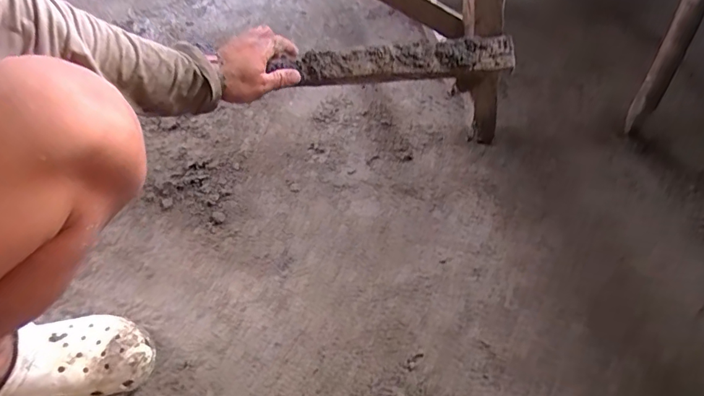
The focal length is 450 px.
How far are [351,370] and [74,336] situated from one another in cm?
36.4

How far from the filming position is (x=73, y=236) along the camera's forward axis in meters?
0.376

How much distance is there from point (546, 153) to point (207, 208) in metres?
0.656

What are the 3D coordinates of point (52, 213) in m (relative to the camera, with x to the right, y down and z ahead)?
(-0.229, 0.012, 0.346)

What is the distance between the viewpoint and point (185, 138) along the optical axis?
0.863 metres

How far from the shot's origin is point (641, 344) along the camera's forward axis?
66.4 cm

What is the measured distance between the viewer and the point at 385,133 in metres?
0.915

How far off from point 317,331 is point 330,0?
0.858 m

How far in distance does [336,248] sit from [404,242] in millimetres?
114

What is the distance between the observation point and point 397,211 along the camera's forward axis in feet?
2.627

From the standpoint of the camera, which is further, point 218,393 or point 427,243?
point 427,243

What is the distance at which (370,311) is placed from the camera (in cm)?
68.4

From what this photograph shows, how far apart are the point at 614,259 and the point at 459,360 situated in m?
0.341

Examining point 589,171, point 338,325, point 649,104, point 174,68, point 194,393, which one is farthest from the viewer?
point 649,104

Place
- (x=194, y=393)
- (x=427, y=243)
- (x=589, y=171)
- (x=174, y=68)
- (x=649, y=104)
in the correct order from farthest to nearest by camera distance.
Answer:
(x=649, y=104) > (x=589, y=171) > (x=427, y=243) > (x=194, y=393) > (x=174, y=68)

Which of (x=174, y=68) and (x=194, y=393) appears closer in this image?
(x=174, y=68)

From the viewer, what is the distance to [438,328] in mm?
668

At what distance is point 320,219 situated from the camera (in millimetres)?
772

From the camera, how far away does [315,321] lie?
669mm

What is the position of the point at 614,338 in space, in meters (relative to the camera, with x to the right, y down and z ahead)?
(0.385, 0.206, 0.665)

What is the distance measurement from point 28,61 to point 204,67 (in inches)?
9.09

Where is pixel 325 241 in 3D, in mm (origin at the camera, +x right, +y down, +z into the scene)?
(-43, 72, 745)

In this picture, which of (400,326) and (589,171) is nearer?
(400,326)
